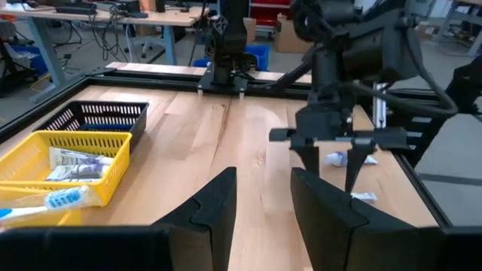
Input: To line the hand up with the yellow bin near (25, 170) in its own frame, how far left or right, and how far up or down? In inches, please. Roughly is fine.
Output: Left: 13 inches and down: 4 inches.
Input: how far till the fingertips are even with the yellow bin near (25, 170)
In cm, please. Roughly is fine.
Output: 22 centimeters.
